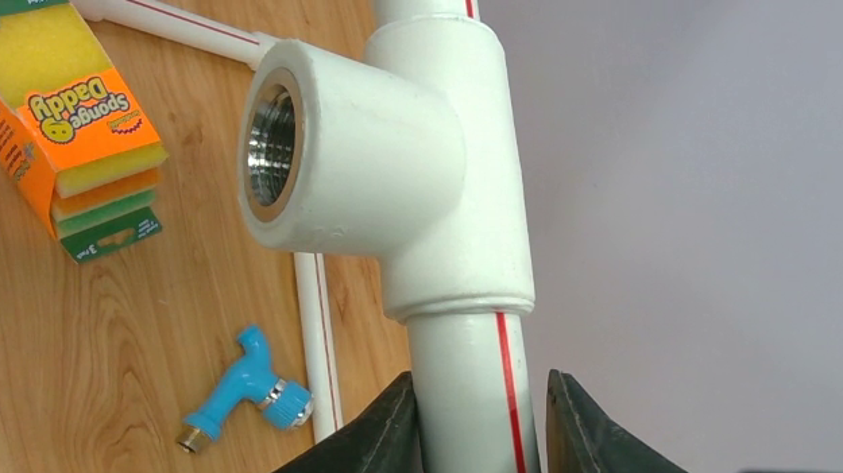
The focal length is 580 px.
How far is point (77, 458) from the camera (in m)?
0.385
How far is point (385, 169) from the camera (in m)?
0.102
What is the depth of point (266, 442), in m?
0.482
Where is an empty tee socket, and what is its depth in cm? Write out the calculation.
Position in the image: (271, 143)
Edge pixels: (271, 96), (271, 204)
Apparent size = 204 - 96 = 108 px
Real size ~ 2.0 cm
Distance from the camera = focal length * real size / apparent size = 580 * 2.0 / 108 = 10.7 cm
